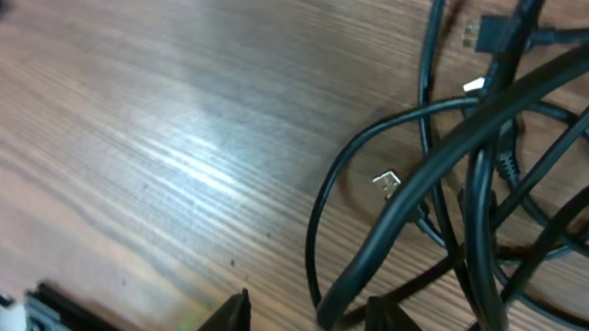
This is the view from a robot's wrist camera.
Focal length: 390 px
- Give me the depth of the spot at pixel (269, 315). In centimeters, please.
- 29.3 centimeters, roughly.
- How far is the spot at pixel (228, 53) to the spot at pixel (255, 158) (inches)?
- Roughly 2.5 inches in a straight line.
